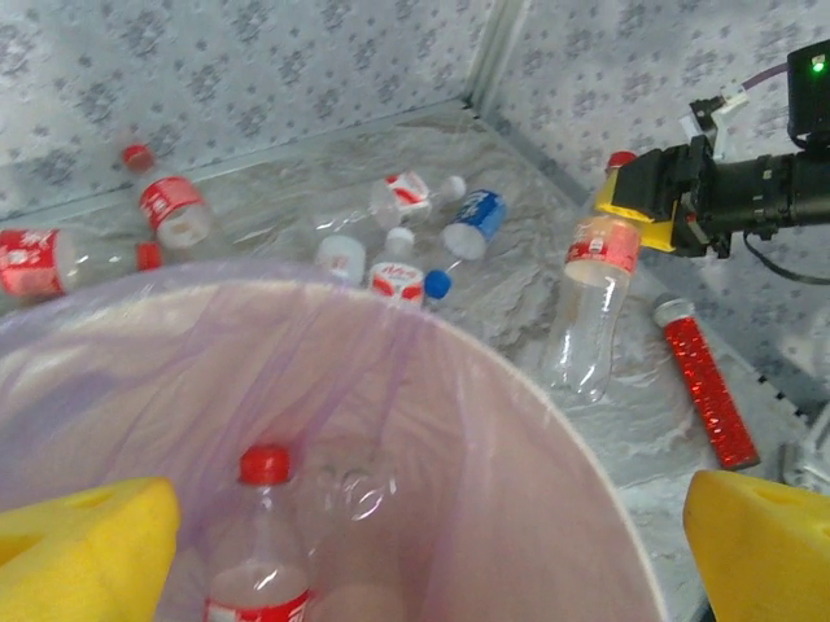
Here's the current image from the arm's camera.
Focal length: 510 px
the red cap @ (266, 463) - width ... 3 centimeters
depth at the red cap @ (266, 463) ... 31 centimeters
